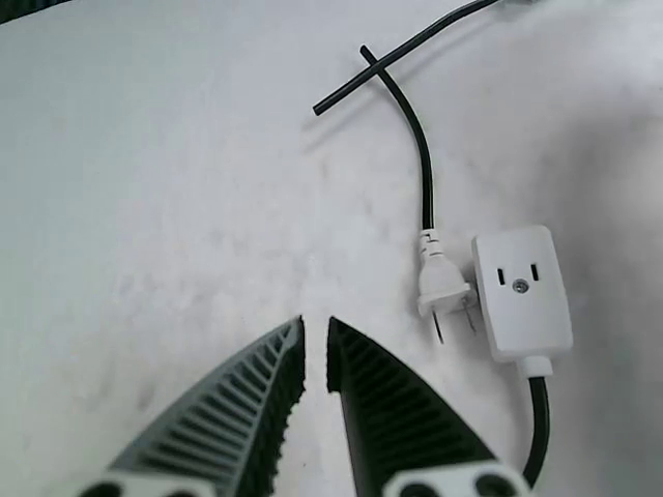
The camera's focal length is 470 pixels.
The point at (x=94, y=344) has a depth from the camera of 209 mm.
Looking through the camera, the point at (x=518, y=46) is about 220 mm away.
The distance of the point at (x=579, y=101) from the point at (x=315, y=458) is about 181 mm.
